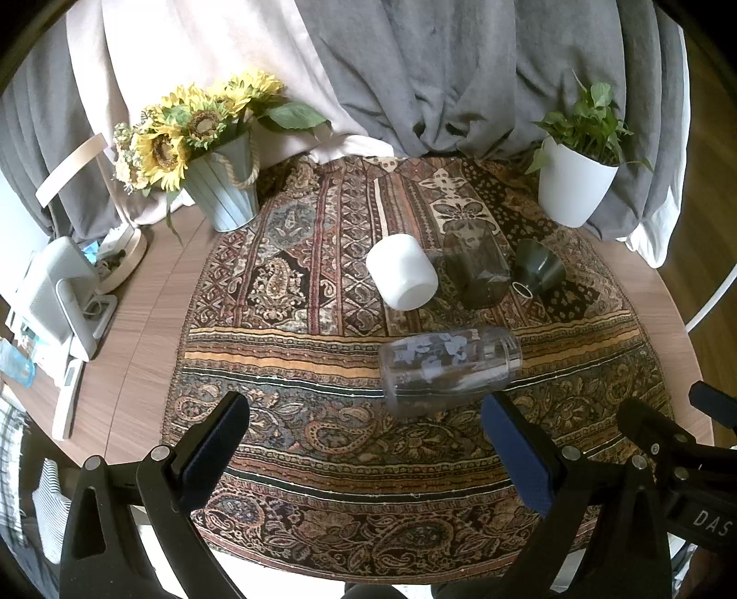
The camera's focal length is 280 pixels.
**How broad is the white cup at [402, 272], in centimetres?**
6.4 centimetres

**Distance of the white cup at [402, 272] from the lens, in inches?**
11.2 inches

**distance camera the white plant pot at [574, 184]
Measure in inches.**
13.0 inches

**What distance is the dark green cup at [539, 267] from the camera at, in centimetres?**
28.2 centimetres

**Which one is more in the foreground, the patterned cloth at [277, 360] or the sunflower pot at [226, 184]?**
The patterned cloth

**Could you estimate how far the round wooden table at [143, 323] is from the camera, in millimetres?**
334 millimetres

